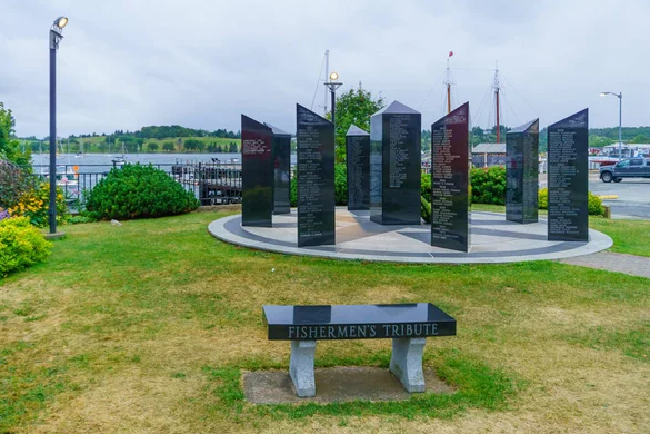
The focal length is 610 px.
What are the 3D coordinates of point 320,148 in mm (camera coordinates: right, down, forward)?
(-81, -1250, 11111)

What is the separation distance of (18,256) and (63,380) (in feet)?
15.1

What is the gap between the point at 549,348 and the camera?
19.8ft

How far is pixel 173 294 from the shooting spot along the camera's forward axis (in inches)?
312

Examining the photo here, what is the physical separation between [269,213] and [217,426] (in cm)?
995

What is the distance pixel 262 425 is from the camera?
171 inches

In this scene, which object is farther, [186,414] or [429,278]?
[429,278]

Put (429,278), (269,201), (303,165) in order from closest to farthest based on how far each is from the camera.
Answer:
1. (429,278)
2. (303,165)
3. (269,201)

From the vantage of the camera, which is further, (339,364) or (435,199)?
(435,199)

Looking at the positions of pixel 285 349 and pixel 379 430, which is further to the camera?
pixel 285 349

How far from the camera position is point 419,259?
9769 millimetres

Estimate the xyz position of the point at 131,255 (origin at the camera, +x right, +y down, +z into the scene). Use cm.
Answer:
(-331, 66, 1037)

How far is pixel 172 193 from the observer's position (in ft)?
54.6

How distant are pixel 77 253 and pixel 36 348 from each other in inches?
192

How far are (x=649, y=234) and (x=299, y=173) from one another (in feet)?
27.2

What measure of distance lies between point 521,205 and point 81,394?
38.9 ft

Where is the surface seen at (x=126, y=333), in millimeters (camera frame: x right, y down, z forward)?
(-2103, 1227, 6410)

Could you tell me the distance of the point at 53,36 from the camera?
11.7m

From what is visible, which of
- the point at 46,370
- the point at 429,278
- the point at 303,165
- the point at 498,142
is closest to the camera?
the point at 46,370

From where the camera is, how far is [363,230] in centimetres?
1334

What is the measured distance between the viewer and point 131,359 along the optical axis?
18.5ft

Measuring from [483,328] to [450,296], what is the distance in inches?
48.8

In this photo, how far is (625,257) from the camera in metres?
10.4
